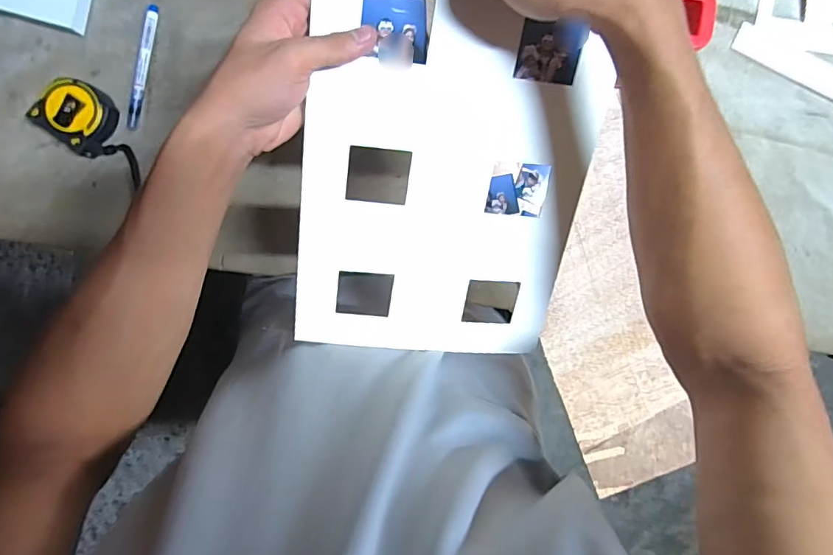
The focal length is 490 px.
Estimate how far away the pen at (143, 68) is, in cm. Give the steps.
Edges: (153, 4), (131, 131)
True span parallel to the image plane ≈ 14.1 cm
Span in the image = √((153 - 131)² + (131 - 4)²) = 129 px
Depth = focal length · true span / span in the image = 490 · 14.1 / 129 = 53.6 cm
